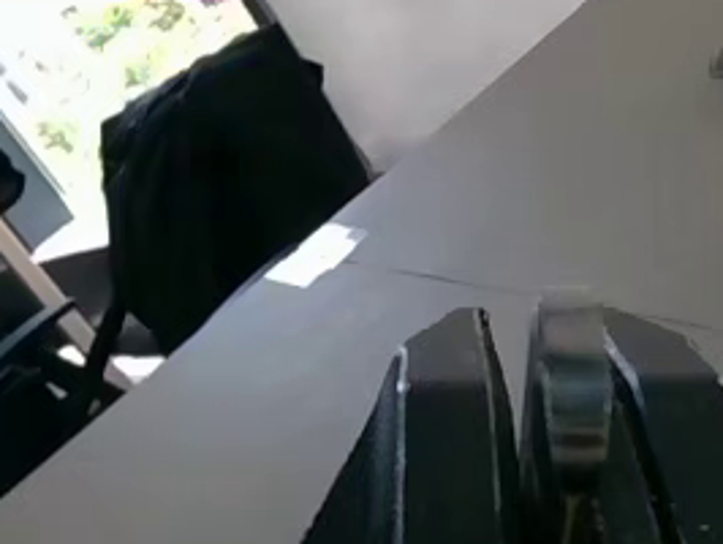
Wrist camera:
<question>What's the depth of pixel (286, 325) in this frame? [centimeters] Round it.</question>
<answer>around 70 centimeters</answer>
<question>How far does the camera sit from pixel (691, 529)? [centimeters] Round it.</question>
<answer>around 6 centimeters</answer>
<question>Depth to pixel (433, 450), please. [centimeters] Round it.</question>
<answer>around 7 centimeters</answer>
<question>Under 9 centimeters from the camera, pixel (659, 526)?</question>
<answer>yes</answer>
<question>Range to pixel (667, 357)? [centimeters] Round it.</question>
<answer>around 8 centimeters</answer>
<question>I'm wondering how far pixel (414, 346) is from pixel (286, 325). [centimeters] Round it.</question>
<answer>around 62 centimeters</answer>
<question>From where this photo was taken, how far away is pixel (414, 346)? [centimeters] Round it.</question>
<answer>around 8 centimeters</answer>
